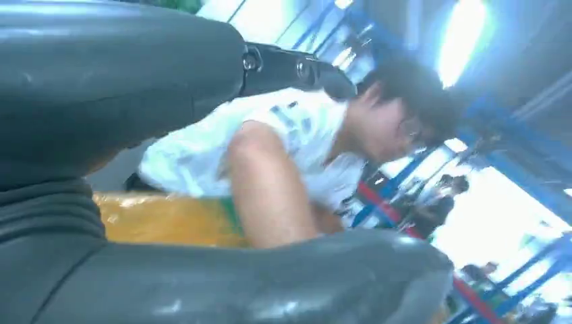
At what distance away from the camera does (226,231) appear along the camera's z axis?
1.709ft
